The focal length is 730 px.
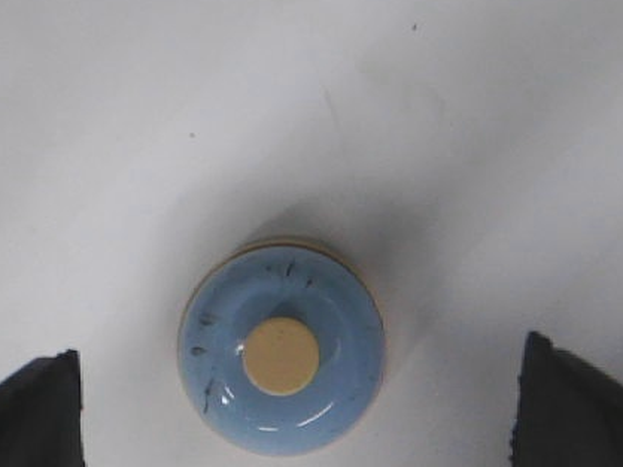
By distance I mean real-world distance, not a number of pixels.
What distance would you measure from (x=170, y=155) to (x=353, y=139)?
0.188ft

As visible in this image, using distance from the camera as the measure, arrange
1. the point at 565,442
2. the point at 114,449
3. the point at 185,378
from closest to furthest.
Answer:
the point at 565,442, the point at 185,378, the point at 114,449

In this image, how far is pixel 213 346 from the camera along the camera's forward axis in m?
0.19

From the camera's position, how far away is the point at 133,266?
22.4 cm

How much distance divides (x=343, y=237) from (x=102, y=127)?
0.08m

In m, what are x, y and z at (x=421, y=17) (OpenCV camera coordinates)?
(0.034, -0.068, 0.230)

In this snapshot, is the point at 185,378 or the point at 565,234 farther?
the point at 565,234

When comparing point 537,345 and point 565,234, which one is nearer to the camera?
point 537,345

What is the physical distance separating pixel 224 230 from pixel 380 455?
0.272ft

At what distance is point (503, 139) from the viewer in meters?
0.23

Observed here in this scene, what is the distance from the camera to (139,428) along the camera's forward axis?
0.22 meters

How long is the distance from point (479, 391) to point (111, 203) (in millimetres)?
126

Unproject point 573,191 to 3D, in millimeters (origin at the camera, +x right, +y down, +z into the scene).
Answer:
(80, -13, 227)

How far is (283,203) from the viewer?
0.23 m

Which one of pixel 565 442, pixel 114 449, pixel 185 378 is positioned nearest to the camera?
pixel 565 442

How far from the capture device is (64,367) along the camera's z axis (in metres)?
0.11

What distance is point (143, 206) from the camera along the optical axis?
225 millimetres

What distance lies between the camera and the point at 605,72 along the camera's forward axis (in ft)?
0.75

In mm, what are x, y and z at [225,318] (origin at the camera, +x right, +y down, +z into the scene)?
(-23, 23, 194)

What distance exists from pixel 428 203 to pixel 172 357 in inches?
3.61

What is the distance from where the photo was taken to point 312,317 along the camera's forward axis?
0.19 metres

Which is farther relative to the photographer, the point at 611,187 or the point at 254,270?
the point at 611,187

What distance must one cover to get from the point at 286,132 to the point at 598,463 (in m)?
0.15
